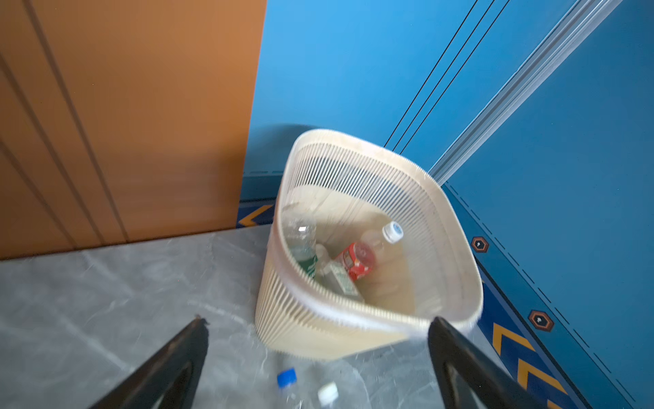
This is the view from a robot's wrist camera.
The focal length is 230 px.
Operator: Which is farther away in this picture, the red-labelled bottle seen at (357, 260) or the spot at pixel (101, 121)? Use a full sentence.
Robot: For the red-labelled bottle seen at (357, 260) versus the spot at pixel (101, 121), the deeper object is the red-labelled bottle seen at (357, 260).
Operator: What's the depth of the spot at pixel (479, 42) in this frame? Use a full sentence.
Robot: The camera depth at the spot at pixel (479, 42) is 42.4 cm.
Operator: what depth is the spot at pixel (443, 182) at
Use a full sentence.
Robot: Seen from the camera, the spot at pixel (443, 182) lies at a depth of 72.4 cm.
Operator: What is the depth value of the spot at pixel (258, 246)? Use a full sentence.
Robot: The spot at pixel (258, 246) is at a depth of 52.4 cm.
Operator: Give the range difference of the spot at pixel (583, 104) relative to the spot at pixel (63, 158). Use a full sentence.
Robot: The camera's distance to the spot at pixel (583, 104) is greater than its distance to the spot at pixel (63, 158) by 16.6 cm.
